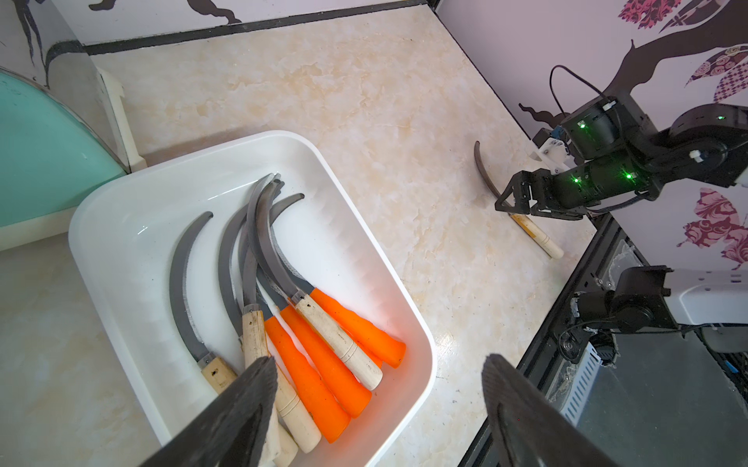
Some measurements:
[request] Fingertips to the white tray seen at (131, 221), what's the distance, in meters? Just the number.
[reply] 0.320
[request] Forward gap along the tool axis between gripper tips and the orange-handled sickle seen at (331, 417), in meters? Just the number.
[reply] 0.104
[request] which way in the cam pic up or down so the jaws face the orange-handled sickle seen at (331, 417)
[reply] down
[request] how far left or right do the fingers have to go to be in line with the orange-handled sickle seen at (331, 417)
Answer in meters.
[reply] 0.050 left
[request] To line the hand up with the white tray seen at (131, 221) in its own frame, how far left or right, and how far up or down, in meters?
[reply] 0.259 left; 0.035 down
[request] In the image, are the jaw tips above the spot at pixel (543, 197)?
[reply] no
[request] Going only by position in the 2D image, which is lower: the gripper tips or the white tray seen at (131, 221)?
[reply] the gripper tips
